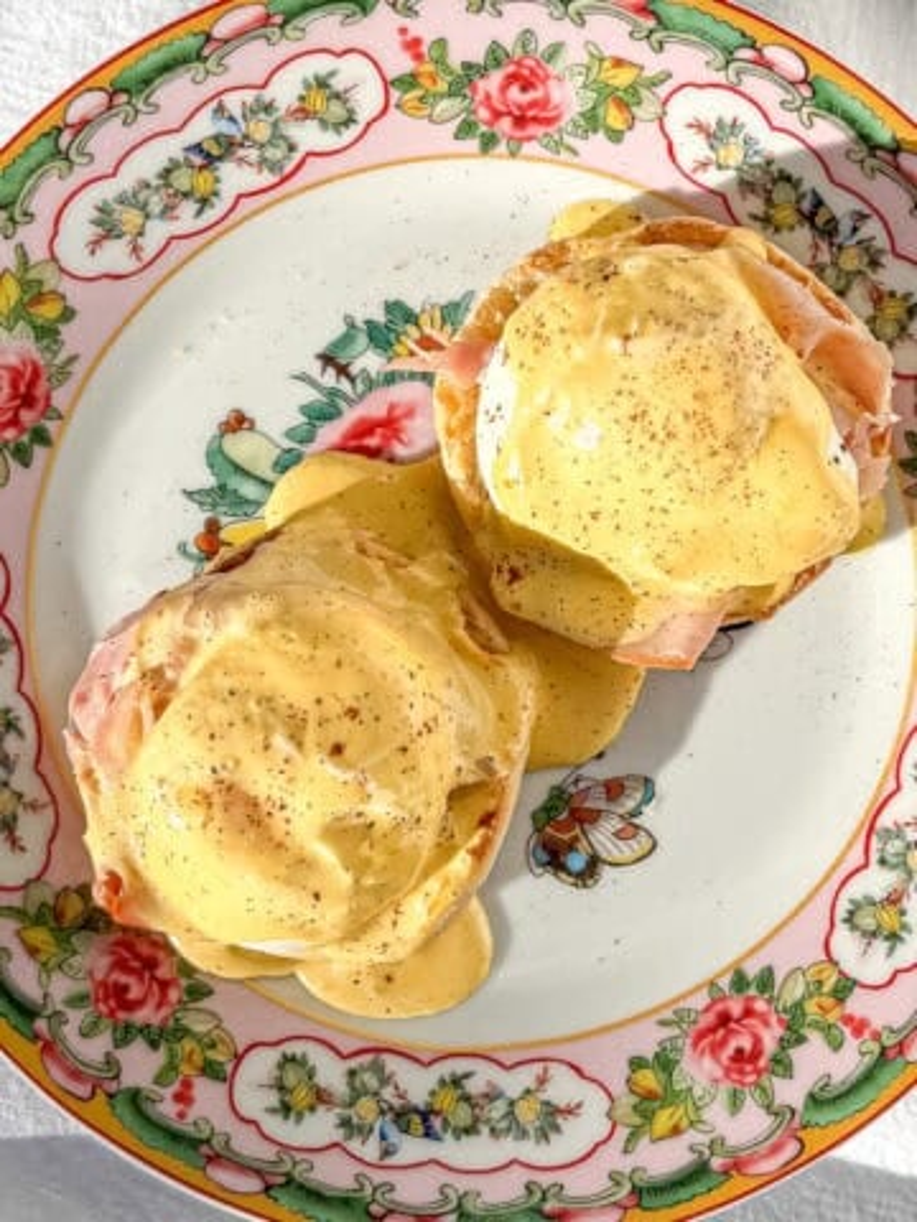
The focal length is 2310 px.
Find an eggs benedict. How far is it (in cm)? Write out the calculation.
Position in the image: (327, 744)
Edge pixels: (210, 968), (454, 510)
Size in the image = sqrt((454 - 210)^2 + (968 - 510)^2) = 519 px
Actual size ≈ 10.5 cm
Distance from the camera = focal length * actual size / size in the image = 2310 * 10.5 / 519 = 46.7 cm
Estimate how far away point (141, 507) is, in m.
0.527
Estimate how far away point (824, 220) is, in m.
0.511
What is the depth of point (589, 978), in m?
0.525
